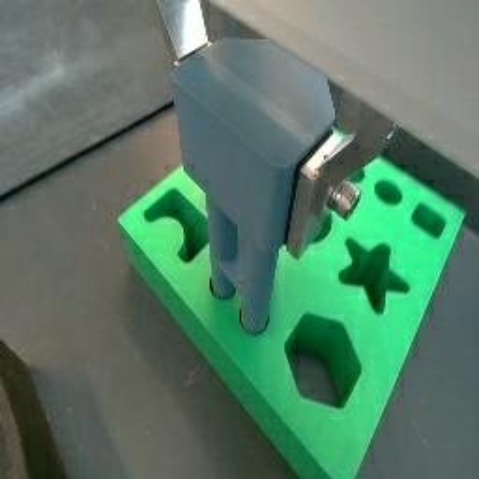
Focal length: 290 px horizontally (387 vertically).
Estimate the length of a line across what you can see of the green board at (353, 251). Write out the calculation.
Actual span ≈ 24.1 cm
Edge pixels: (213, 364), (429, 191)
Apparent span = √((429 − 213)² + (364 − 191)²) = 277 px
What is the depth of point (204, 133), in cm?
13.3
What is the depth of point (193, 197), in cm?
27.2
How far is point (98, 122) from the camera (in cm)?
38.0
